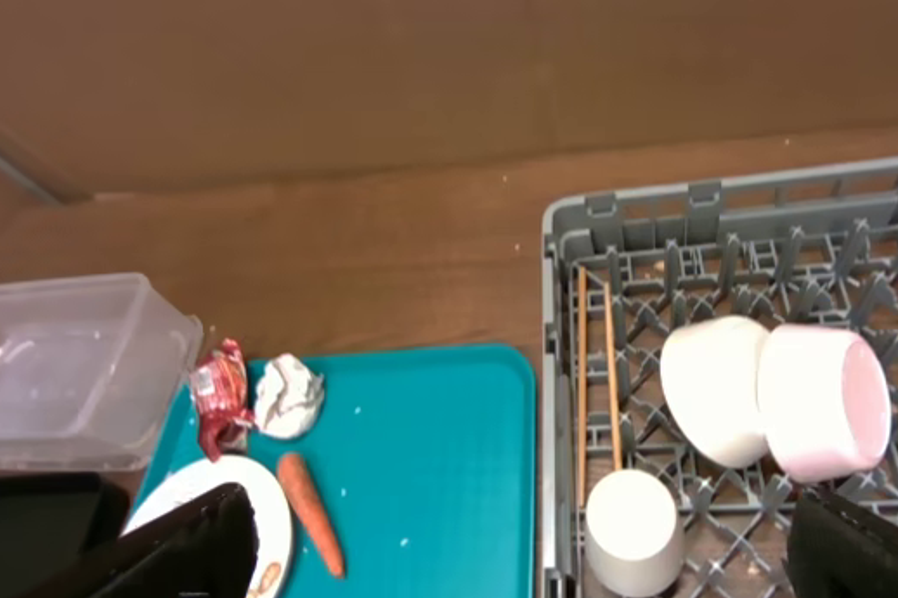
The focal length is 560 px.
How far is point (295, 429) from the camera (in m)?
0.56
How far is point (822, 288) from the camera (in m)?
0.50
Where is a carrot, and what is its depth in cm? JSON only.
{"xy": [295, 482], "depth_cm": 52.7}
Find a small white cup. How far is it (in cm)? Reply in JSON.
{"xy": [635, 527], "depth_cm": 35.1}
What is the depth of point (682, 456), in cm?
47.5
